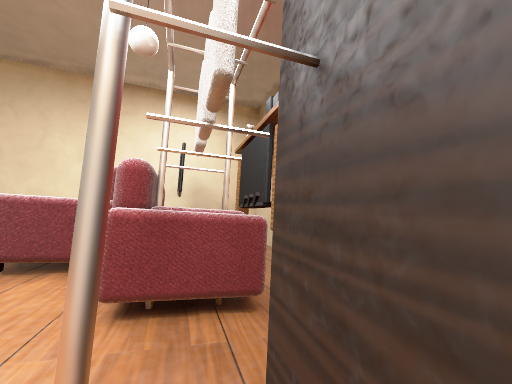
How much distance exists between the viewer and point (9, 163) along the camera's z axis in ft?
13.190

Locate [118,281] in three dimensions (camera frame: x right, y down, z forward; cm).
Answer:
(-59.0, 38.4, 103.2)

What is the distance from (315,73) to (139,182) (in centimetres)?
102.4

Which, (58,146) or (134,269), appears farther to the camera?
(58,146)

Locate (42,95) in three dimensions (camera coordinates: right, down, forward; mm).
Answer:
(-3763, -1701, 4242)

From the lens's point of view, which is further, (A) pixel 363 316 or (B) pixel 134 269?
(B) pixel 134 269

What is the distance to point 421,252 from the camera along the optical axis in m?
0.205

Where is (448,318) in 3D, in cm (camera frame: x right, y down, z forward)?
(14.5, 9.5, 18.1)

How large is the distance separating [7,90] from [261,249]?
18.077 ft

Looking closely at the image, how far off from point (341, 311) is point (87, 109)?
550.0 cm

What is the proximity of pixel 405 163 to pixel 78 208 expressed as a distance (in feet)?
1.206

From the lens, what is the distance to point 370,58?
283 mm

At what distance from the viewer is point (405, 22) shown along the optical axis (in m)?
0.240

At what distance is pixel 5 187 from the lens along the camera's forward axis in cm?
397.8

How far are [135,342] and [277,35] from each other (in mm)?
3650

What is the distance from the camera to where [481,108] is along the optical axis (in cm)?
17.2

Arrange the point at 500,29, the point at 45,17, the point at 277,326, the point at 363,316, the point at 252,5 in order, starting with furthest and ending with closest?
the point at 45,17 > the point at 252,5 > the point at 277,326 > the point at 363,316 > the point at 500,29

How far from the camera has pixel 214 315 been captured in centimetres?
117.9

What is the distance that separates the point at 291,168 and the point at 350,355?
30.2cm

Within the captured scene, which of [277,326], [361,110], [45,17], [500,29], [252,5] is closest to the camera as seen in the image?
[500,29]

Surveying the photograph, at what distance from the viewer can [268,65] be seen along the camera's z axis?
3912 mm

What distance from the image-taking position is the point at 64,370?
0.275 m

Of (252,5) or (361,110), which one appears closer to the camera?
(361,110)
